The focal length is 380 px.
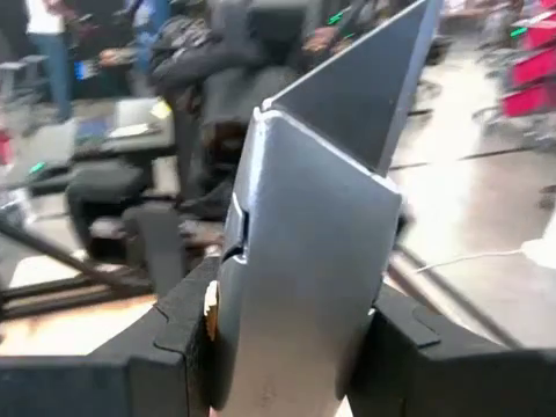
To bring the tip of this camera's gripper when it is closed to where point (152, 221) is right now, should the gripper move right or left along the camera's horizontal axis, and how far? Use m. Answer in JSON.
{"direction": "left", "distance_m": 0.064}

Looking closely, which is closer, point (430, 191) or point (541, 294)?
point (541, 294)

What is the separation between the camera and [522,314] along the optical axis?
6.426 feet

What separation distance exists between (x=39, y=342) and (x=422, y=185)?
3.063 meters

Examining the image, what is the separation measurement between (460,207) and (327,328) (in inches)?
121.56

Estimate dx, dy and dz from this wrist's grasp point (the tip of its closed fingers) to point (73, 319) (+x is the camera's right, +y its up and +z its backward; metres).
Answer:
(-0.357, -0.176, -0.515)

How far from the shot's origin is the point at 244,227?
0.066 m

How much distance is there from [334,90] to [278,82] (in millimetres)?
159

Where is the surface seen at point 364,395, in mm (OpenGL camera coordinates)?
(18, -39, -80)

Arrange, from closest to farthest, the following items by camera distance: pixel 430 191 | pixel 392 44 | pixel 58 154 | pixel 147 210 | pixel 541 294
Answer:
pixel 392 44 < pixel 147 210 < pixel 58 154 < pixel 541 294 < pixel 430 191

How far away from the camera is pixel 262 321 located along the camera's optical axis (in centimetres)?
7.0

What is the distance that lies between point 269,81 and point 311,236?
0.170 m

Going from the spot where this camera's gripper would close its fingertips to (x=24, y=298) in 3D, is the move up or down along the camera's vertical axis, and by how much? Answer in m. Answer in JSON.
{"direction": "down", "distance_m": 0.148}

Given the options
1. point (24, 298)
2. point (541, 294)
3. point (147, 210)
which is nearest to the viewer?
point (147, 210)

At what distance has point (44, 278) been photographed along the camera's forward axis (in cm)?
70.6

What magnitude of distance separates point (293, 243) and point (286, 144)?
0.057 feet

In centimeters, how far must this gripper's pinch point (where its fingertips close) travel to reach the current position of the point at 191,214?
12.0

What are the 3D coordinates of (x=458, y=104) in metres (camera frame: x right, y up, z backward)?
(2.292, 1.331, -5.097)

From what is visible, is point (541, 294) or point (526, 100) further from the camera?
point (526, 100)

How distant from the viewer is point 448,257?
2.342 metres

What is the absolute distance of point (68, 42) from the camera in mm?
3383

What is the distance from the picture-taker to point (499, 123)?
4.427m

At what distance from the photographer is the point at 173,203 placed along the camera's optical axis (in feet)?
0.670

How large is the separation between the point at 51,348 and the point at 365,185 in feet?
2.194

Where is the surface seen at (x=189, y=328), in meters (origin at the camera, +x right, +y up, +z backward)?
(-0.016, -0.021, -0.065)

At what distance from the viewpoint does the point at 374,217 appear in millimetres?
69

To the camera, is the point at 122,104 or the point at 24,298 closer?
the point at 24,298
